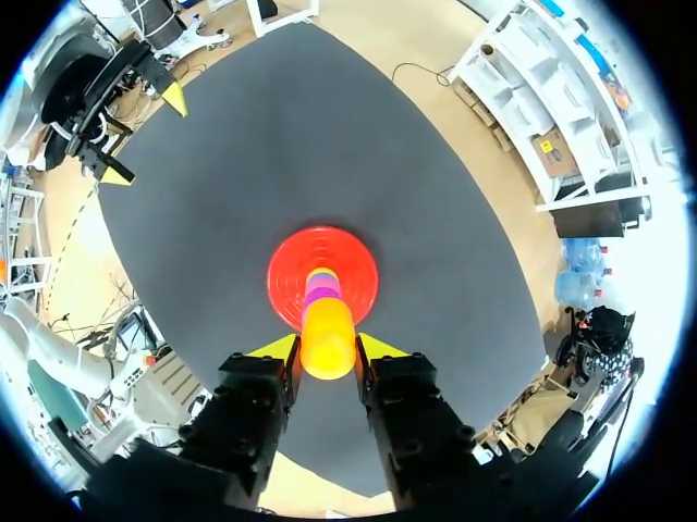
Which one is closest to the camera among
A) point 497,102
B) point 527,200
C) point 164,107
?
point 164,107

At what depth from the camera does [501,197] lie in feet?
3.686

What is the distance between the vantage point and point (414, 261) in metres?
0.370

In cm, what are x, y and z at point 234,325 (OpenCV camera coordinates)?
(-17.3, 12.2, 35.5)

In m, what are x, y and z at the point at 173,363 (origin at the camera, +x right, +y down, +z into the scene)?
(-0.483, 0.327, 0.504)

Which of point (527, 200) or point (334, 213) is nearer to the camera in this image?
point (334, 213)

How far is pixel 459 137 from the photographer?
1.105 m

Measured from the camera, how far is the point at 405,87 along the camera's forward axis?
1.087m

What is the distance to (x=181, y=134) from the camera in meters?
0.336

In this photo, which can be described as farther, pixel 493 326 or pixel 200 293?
pixel 493 326

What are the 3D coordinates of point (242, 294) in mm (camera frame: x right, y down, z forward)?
(-154, 66, 355)

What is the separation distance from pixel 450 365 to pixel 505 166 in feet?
4.571

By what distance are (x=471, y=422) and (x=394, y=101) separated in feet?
2.479

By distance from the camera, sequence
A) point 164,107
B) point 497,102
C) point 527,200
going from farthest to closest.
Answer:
point 527,200
point 497,102
point 164,107

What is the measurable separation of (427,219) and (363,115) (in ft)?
0.711

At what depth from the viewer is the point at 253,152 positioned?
1.144ft

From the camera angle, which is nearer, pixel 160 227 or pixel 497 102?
pixel 160 227

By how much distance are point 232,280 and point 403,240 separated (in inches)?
11.39

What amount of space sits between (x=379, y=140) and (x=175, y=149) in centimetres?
39.0

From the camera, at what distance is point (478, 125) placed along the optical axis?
1.103m

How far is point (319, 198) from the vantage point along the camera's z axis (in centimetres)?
35.8

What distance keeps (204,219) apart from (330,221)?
0.218 meters

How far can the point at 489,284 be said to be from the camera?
1.245ft
